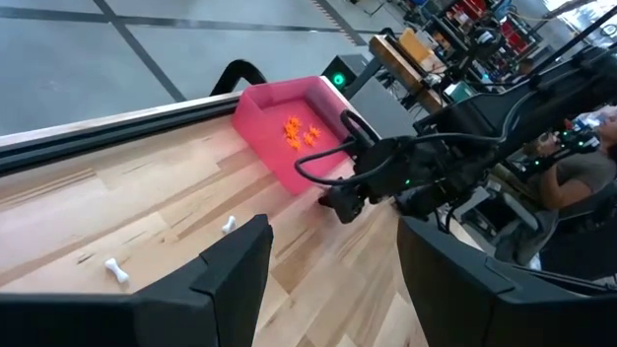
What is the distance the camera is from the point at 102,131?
370mm

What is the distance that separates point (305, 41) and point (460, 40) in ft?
5.065

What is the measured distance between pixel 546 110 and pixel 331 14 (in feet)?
15.983

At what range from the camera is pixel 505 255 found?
5.776ft

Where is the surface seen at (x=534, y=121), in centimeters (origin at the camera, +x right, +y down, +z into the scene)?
(29.9, -6.8, 41.9)

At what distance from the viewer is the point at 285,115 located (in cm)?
64.1

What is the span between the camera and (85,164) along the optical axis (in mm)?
347

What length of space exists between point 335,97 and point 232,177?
0.348 m

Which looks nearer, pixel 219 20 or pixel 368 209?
pixel 368 209

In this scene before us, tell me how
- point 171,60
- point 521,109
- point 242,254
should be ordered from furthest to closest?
1. point 171,60
2. point 521,109
3. point 242,254

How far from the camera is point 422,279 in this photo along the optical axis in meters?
0.087

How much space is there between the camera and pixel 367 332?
44.2cm

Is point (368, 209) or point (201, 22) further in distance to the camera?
point (201, 22)

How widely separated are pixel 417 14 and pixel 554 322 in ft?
22.651

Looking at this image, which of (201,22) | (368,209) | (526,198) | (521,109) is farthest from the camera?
(201,22)

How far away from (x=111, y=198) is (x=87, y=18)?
191.5 cm

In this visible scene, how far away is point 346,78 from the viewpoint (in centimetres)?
219.0

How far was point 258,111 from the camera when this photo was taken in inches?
19.27

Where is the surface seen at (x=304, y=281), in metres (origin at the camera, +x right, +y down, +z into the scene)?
(-0.006, 0.146, 0.431)

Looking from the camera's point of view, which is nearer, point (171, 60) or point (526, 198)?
point (526, 198)

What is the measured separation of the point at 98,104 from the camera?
144.0cm

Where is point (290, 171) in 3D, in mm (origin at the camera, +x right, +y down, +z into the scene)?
(-29, -4, 499)

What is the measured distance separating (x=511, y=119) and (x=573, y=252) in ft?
11.118
